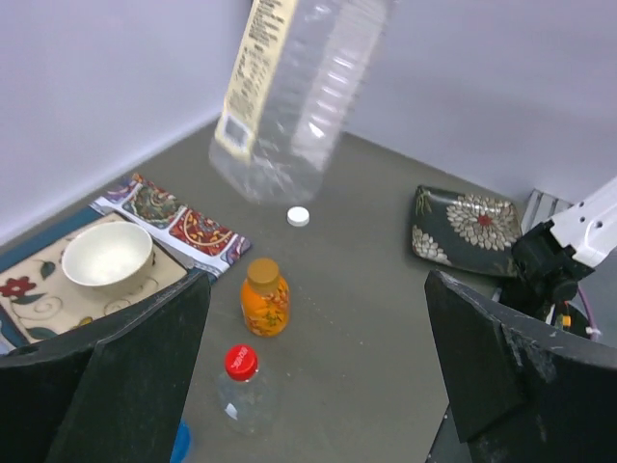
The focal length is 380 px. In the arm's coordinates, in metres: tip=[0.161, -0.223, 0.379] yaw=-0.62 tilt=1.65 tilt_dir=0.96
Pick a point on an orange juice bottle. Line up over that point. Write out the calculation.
Orange juice bottle: pixel (264, 294)
Where the gripper would land: below the picture
Gap right in the picture ≈ -0.053 m
Gap up in the picture ≈ 0.179 m
Picture right, in the arm's axes = (cos(yaw), sin(yaw)) = (cos(-0.62), sin(-0.62)) = (0.814, -0.581)
Picture up, in the arm's axes = (-sin(yaw), cos(yaw)) = (0.581, 0.814)
Move = gap right × picture right + gap up × picture up = -0.053 × (0.814, -0.581) + 0.179 × (0.581, 0.814) = (0.061, 0.176) m
Target = tip + move = (0.161, -0.223) + (0.061, 0.176) = (0.222, -0.047) m
Length of the move = √(0.061² + 0.176²) = 0.186 m
Already lined up (within 0.02 m)? 0.186 ≥ 0.02, so no
